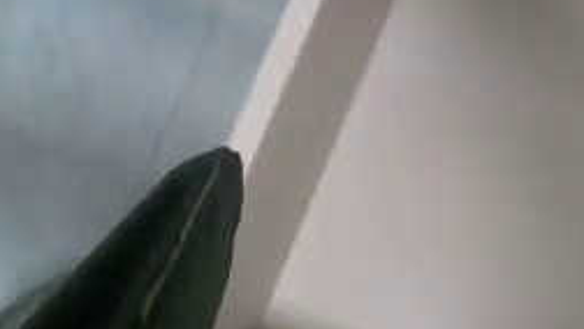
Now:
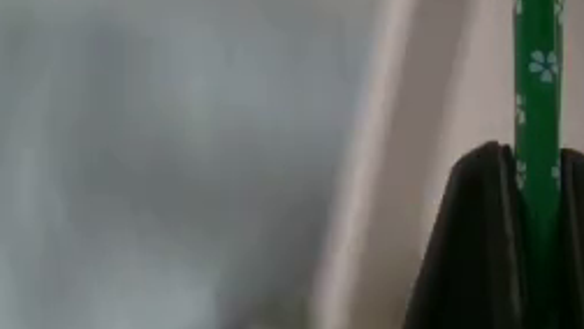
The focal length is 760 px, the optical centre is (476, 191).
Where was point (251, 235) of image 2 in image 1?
[54, 236]
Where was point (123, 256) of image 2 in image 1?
out of view
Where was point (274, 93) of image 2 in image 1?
[115, 75]
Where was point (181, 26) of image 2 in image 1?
out of view
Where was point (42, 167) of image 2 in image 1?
out of view
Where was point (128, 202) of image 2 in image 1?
out of view
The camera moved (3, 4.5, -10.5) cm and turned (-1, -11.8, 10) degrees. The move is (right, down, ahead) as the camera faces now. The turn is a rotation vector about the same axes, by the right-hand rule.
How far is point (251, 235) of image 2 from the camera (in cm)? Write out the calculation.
Match in image 1: (54, 236)
Lens distortion: small
With the camera's turn undone = (54, 236) rotated by (1, 11.8, -10) degrees = (251, 273)
Parallax in y = 273 − 235 = 38 px
Pixels from centre = 273 − 191 = 82 px
Depth = (focal length × move down − pixels from centre × move ahead) / parallax = (760 × 4.5 − 82 × (-10.5)) / 38 = (3420 − (-861)) / 38 = 4281 / 38 = 112.7 cm
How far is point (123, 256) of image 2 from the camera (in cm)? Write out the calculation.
Match in image 1: out of view, so can't triangulate
Depth by eye ≈ 116.6 cm
